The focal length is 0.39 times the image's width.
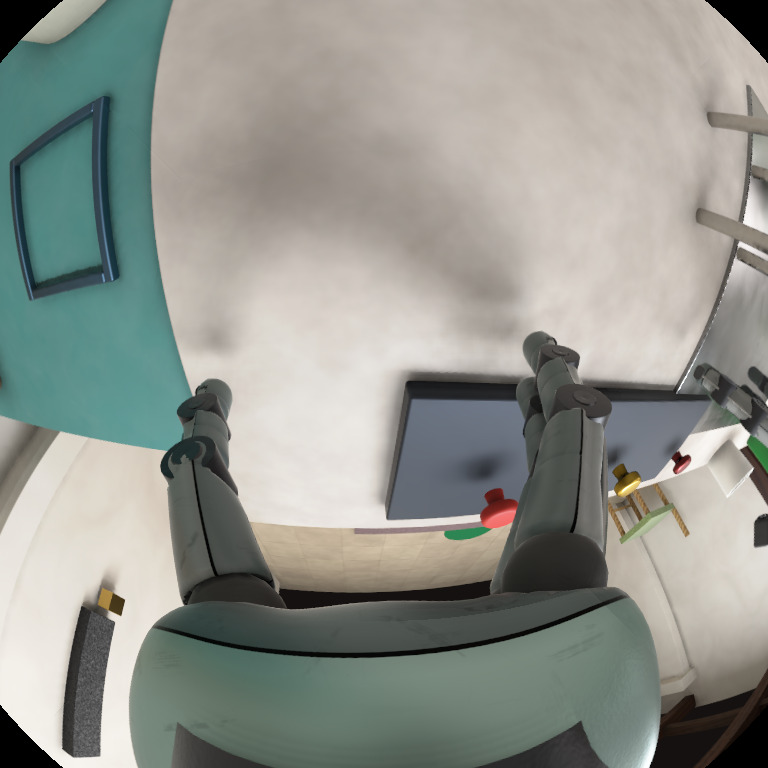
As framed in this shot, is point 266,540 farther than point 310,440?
Yes

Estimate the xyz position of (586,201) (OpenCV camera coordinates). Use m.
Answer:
(0.099, -0.090, 0.105)

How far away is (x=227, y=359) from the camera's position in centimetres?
14.7

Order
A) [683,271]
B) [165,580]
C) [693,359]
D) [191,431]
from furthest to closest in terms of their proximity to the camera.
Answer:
[165,580] > [693,359] > [683,271] > [191,431]

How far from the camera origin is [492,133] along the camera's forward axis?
0.295 feet

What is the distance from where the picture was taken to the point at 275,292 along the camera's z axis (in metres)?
0.13

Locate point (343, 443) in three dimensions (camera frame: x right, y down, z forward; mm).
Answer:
(-26, 38, 190)

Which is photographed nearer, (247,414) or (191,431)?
(191,431)

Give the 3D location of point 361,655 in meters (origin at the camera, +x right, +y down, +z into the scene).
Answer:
(-0.002, 0.028, 0.023)

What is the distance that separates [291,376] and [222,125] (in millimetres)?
130

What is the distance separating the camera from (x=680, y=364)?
0.565ft

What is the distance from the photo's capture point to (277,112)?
0.263 feet

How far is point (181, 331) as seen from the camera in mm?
134

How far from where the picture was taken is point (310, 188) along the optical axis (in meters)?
0.10

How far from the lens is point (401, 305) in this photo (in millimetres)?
137

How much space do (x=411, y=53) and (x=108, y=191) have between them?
167 millimetres

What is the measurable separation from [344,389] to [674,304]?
0.781 feet

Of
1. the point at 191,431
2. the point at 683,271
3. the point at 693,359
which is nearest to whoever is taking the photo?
the point at 191,431

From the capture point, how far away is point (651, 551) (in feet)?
6.15

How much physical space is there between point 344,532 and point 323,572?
1080 millimetres

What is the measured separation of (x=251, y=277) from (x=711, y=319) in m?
0.34

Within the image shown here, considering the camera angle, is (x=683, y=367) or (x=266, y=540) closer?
(x=683, y=367)

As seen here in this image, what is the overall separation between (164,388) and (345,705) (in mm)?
218
